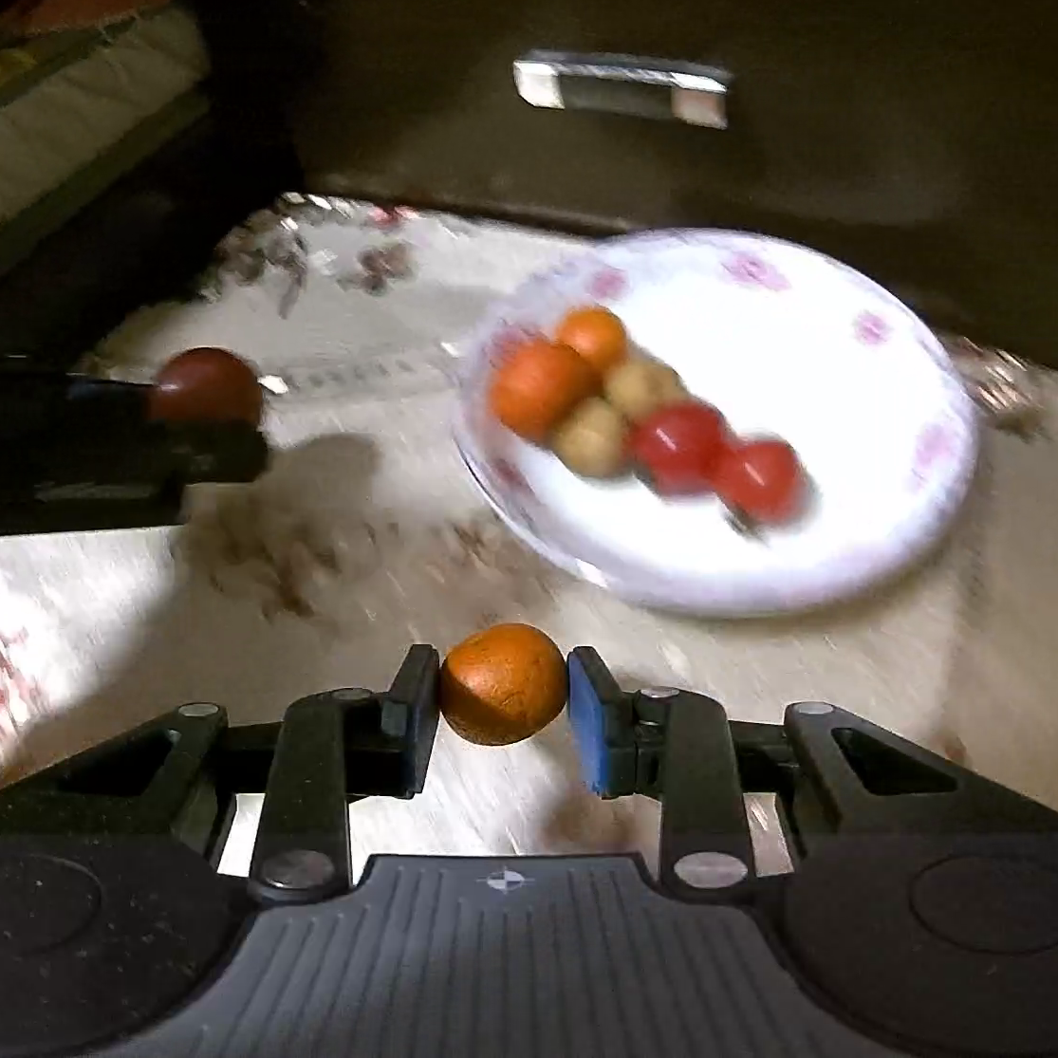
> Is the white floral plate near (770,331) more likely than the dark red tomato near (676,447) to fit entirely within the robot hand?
no
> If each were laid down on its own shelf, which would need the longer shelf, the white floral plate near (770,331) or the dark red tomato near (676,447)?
the white floral plate
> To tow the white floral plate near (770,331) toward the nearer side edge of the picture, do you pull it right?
yes
